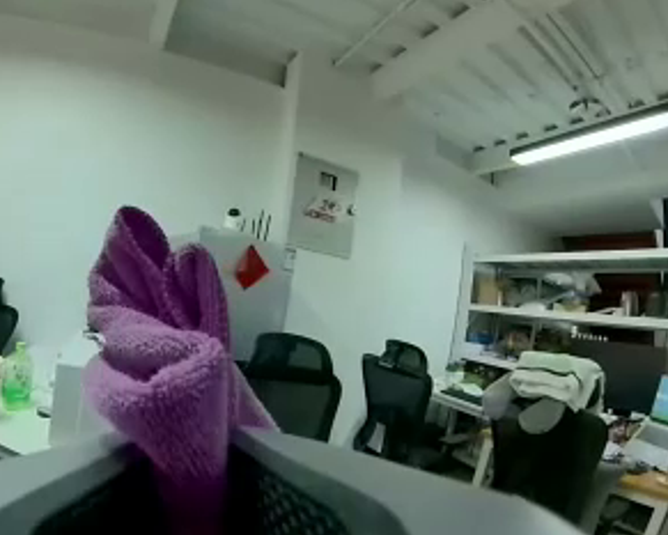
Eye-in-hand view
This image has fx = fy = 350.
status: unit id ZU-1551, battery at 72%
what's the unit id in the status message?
the unit id is ZU-1551.
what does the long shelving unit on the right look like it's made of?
it looks like it's made of white painted metal.
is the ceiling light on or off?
it's on
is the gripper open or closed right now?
closed, pinching something
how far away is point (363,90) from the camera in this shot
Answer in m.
2.31
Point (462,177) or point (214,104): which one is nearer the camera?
point (214,104)
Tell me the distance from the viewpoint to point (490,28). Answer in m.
1.57
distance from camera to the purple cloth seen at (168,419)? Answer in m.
0.06
